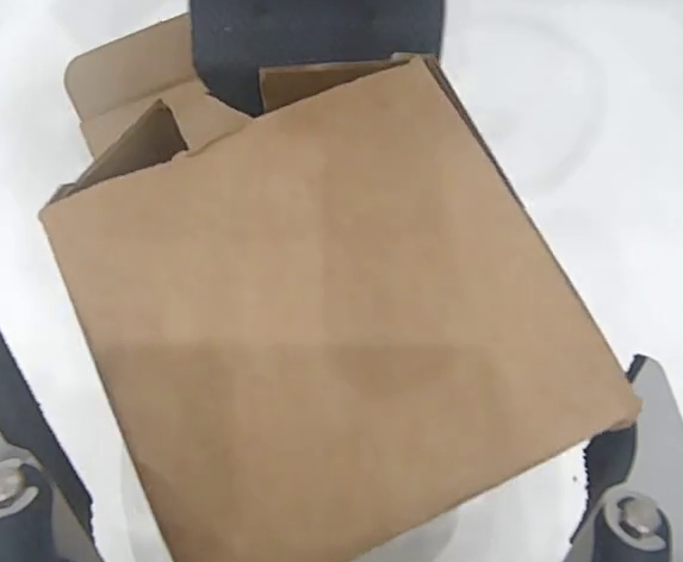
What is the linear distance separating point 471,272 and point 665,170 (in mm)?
139

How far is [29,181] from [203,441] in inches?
5.96

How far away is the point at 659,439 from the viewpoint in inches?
3.80

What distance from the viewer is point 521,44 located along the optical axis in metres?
0.223

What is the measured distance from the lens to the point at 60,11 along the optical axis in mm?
227

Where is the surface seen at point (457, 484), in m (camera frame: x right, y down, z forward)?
(0.019, 0.033, 0.091)

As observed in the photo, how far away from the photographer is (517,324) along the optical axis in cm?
10.3

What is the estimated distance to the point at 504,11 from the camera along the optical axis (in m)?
0.228

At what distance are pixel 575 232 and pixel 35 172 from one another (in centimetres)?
18.8

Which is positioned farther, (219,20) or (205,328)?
(219,20)

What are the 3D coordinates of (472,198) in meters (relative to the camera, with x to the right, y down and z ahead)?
(0.025, -0.015, 0.110)

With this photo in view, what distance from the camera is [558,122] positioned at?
8.27 inches

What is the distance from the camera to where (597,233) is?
0.194 metres

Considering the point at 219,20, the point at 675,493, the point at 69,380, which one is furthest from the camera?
the point at 69,380

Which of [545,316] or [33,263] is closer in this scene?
[545,316]

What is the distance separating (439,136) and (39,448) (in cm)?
9.0

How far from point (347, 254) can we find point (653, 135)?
15.9 cm

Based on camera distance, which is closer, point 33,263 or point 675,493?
point 675,493

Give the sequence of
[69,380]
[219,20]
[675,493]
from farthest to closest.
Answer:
[69,380] → [219,20] → [675,493]

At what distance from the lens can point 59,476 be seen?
3.33 inches

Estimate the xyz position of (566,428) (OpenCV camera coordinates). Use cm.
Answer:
(3.9, 2.5, 9.6)

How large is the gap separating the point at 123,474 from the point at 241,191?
10.3 cm

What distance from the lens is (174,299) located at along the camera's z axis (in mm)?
101
